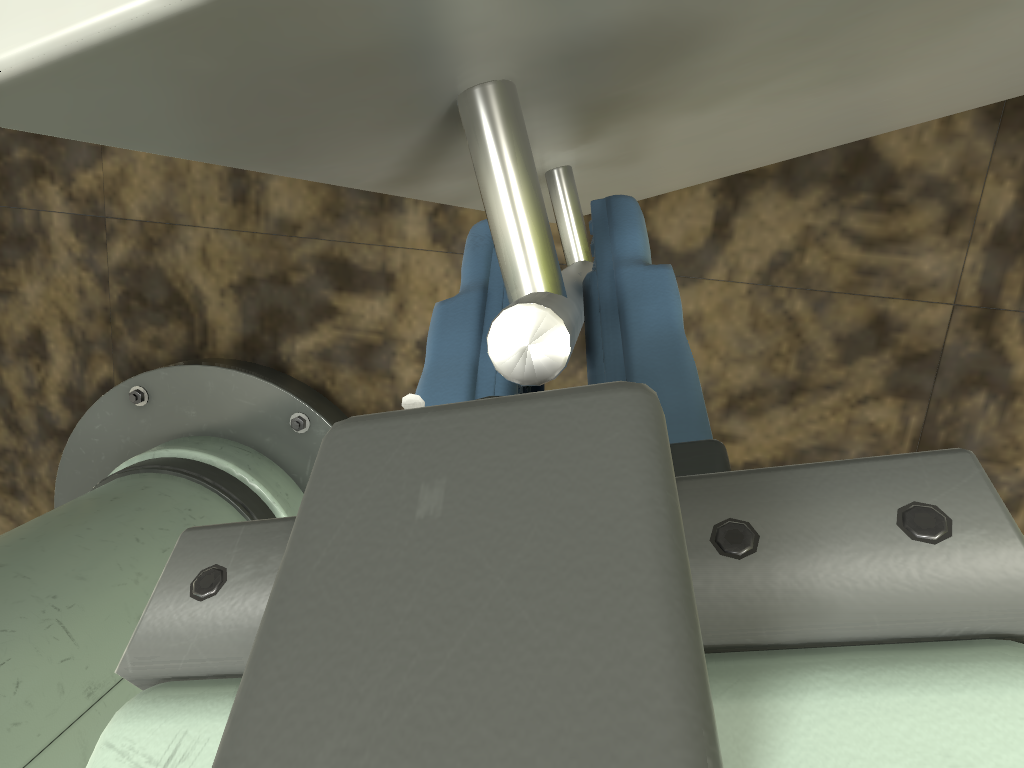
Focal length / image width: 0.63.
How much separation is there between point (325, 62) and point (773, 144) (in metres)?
0.365

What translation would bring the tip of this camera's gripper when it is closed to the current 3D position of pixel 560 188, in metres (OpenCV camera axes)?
(0.005, -0.037, 0.067)

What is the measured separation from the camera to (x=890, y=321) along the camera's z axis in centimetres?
70.7

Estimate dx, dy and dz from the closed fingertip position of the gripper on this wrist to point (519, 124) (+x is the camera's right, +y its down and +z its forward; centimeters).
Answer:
(-1.1, -1.0, -5.5)

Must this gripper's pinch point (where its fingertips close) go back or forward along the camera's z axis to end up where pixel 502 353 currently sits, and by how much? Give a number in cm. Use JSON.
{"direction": "back", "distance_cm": 6.5}

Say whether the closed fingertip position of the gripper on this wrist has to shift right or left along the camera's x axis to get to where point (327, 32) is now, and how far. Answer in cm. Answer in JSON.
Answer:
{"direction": "left", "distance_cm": 3.0}

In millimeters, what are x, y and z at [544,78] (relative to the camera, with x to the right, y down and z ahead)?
(5, -49, 104)

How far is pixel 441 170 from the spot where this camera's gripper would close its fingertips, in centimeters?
4.0

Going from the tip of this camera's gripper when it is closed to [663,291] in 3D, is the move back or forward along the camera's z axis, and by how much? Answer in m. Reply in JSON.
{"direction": "back", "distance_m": 0.041}

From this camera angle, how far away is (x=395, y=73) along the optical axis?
83 mm

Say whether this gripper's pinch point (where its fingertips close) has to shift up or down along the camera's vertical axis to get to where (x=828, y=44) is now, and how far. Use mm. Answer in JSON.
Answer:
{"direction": "up", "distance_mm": 41}

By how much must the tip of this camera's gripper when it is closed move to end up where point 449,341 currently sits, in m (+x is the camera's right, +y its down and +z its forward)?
(-0.023, 0.022, -0.037)

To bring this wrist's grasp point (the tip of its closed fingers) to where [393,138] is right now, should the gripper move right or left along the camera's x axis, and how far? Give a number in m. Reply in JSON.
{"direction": "left", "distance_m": 0.033}

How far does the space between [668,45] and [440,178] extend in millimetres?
86

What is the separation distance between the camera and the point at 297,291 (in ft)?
2.644

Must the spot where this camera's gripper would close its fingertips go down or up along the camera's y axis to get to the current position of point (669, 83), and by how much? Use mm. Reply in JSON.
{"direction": "up", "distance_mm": 32}

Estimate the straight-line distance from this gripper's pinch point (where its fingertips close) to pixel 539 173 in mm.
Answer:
81

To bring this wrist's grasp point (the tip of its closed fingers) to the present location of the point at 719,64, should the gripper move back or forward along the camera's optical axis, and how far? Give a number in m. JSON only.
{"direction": "back", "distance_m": 0.027}

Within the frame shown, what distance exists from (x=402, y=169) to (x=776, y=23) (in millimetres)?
81

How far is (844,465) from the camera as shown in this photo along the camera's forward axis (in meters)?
0.070
